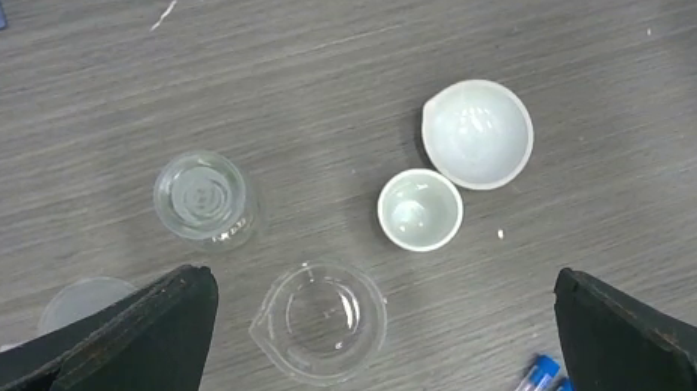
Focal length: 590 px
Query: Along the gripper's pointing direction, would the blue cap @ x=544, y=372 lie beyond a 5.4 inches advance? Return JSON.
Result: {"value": false}
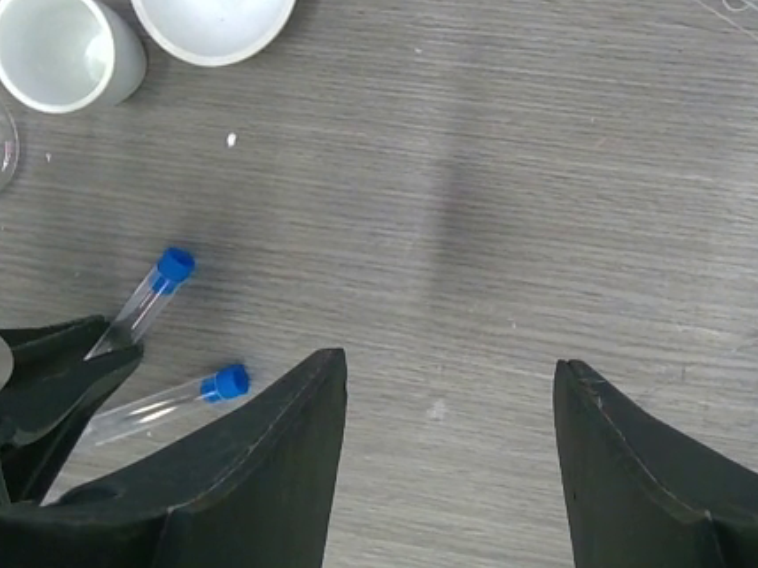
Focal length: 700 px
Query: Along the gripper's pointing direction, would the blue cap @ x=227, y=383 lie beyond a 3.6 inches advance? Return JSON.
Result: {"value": false}
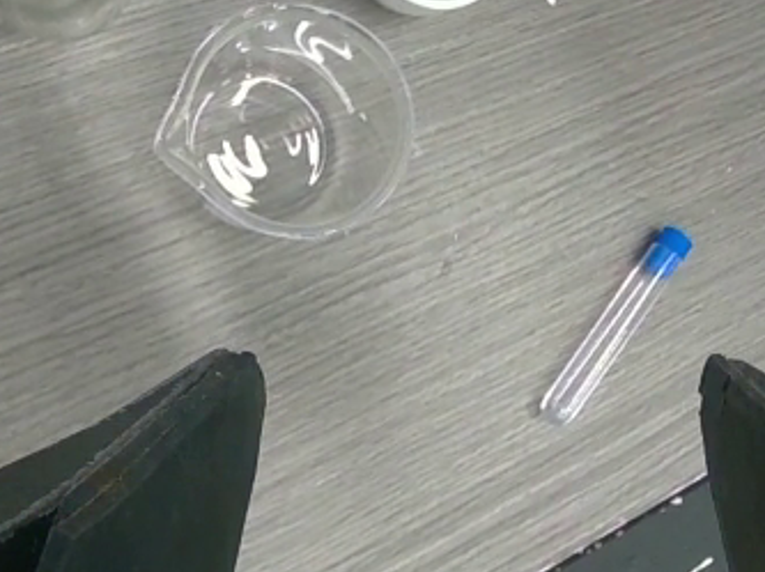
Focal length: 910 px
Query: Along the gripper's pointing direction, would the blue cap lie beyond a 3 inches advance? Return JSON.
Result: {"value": true}
